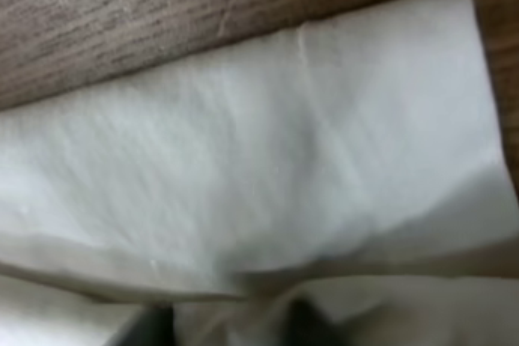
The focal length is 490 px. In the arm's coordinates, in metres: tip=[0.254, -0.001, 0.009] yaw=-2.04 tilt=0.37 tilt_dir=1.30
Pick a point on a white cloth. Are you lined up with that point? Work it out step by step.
White cloth: at (285, 161)
Spot straight below the gripper: (252, 279)
Gap right in the picture: about 0.004 m
Gap up in the picture: about 0.029 m
Picture right, in the arm's axes = (cos(yaw), sin(yaw)) = (cos(-2.04), sin(-2.04)) = (-0.452, -0.892)
Picture up, in the arm's axes = (-sin(yaw), cos(yaw)) = (0.892, -0.452)
Move = gap right * picture right + gap up * picture up = 0.004 * (-0.452, -0.892) + 0.029 * (0.892, -0.452) = (0.024, -0.017) m
Goal = tip + move = (0.254, -0.001) + (0.024, -0.017) = (0.278, -0.018) m
Distance to move = sqrt(0.024^2 + (-0.017)^2) = 0.029 m
Lined up (within 0.02 m)? 0.029 >= 0.02, so no
